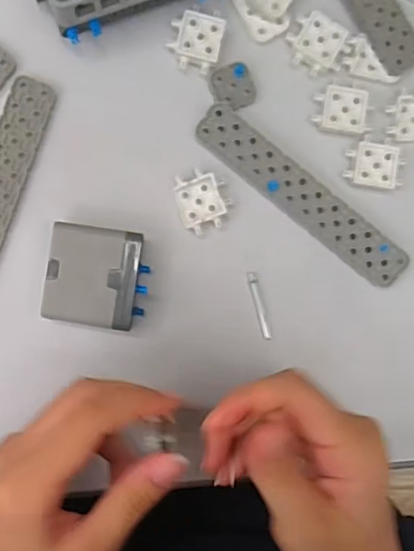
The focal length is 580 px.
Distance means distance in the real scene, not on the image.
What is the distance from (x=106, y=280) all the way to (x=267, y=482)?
146mm

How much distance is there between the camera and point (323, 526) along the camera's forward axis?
0.780ft

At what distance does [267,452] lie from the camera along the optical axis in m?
0.229

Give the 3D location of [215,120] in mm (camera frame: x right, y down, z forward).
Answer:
(4, -89, 353)

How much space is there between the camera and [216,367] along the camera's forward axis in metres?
0.350

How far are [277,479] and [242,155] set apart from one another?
0.195 metres

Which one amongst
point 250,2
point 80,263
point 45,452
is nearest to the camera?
point 45,452

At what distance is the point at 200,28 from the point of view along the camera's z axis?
1.161 feet

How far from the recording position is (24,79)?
345 millimetres

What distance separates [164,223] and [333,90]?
0.420 ft

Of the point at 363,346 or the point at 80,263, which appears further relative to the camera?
the point at 363,346

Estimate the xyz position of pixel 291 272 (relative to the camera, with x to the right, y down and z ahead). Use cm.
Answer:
(5.1, -0.1, 35.5)

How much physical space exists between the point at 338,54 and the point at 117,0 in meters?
0.133

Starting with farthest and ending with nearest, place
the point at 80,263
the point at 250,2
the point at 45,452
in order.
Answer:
the point at 250,2 > the point at 80,263 > the point at 45,452

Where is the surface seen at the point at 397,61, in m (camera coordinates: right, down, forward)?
(0.114, -0.126, 0.368)

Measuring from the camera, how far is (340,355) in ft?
1.192

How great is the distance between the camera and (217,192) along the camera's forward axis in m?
0.349

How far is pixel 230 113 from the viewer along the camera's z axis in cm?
35.4

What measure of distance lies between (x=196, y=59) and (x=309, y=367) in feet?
0.640

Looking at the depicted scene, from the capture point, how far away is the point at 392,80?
370 mm

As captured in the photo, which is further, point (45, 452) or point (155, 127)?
point (155, 127)

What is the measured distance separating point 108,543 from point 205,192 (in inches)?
8.01
